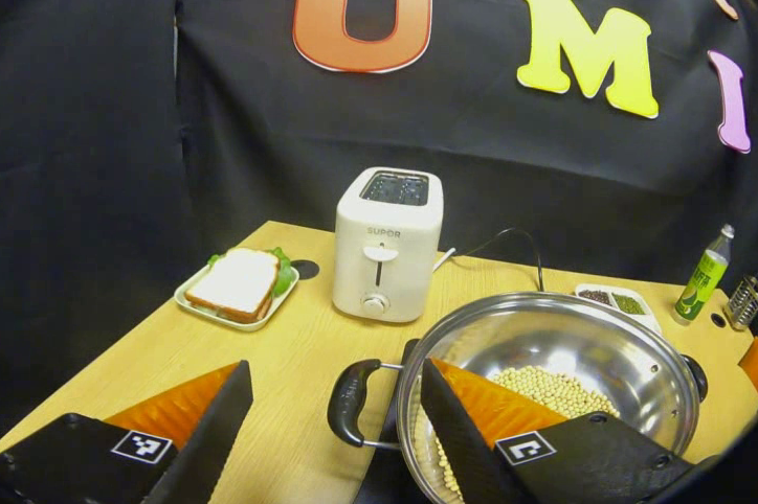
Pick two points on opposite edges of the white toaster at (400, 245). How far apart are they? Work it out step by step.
Actual size ≈ 11.0 cm
Edges: (336, 237), (437, 251)
Size in pixels = √((437 - 336)² + (251 - 237)²) = 102 px
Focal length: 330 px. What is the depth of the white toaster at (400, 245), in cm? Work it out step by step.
Distance = focal length × actual size / size in pixels = 330 × 11.0 / 102 = 35.6 cm
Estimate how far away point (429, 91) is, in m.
0.556
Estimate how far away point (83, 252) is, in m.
0.516
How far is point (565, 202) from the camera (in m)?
0.570
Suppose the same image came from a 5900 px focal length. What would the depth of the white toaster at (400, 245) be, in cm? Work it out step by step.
Distance = focal length × actual size / size in pixels = 5900 × 11.0 / 102 = 636.3 cm
